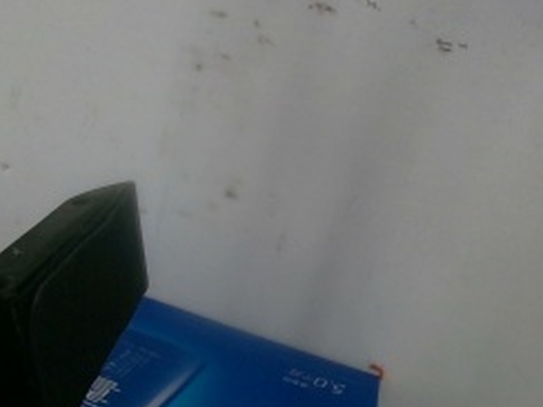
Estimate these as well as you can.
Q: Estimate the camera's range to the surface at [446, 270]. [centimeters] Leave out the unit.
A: 26.5
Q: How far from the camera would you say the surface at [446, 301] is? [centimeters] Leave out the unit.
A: 26.8
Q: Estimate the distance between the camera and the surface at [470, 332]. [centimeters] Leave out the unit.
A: 26.7
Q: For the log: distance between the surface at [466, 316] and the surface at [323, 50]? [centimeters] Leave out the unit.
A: 16.9
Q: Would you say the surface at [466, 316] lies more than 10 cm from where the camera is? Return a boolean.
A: True
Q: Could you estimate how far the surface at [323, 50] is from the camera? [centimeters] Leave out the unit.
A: 26.2
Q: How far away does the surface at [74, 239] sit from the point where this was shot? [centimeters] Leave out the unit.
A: 7.6
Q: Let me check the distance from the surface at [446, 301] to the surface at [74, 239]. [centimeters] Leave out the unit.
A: 23.6
